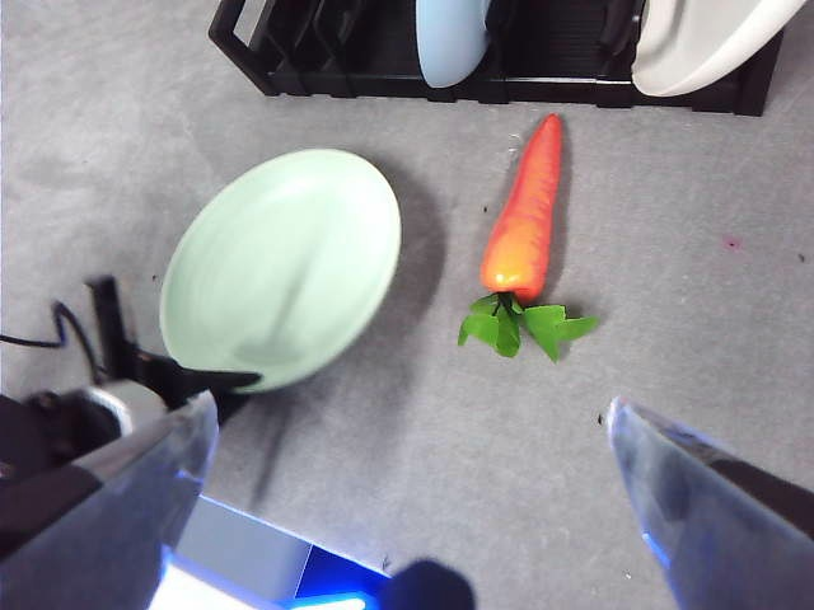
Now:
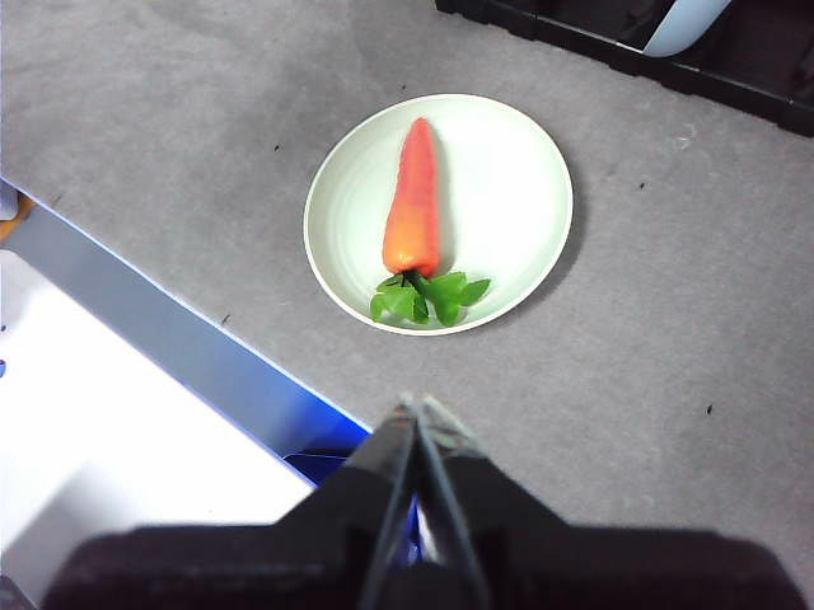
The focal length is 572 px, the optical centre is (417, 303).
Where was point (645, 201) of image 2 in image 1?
[490, 224]
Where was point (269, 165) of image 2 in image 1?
[151, 297]
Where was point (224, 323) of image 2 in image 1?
hidden
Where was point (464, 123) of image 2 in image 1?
[308, 202]
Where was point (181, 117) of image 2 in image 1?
[68, 275]
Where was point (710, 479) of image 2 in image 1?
[618, 493]
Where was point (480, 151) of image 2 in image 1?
[330, 223]
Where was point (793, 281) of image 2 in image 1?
[648, 262]
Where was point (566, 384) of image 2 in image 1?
[461, 433]
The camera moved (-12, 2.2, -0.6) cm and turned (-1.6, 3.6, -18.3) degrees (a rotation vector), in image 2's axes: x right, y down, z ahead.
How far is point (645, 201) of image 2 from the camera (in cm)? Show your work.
In image 1: (490, 224)
Lens distortion: small
With the camera's turn undone = (490, 224) rotated by (1.6, -3.6, 18.3) degrees = (478, 230)
Disparity in x = 478 - 645 = -167 px
Pixels from centre = 478 - 417 = 61 px
Depth = (focal length * move right - pixels from centre * move ahead) / disparity = (572 * (-12) - 61 * (-0.6)) / (-167) = (-6864 - (-36.6)) / (-167) = -6827.4 / (-167) = 40.9 cm
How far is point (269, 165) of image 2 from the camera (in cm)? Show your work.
In image 1: (151, 297)
Lens distortion: small
With the camera's turn undone = (151, 297) rotated by (1.6, -3.6, 18.3) degrees = (124, 189)
Disparity in x = 124 - 269 = -145 px
Pixels from centre = 124 - 417 = -293 px
Depth = (focal length * move right - pixels from centre * move ahead) / disparity = (572 * (-12) - (-293) * (-0.6)) / (-145) = (-6864 - 175.8) / (-145) = -7039.8 / (-145) = 48.6 cm
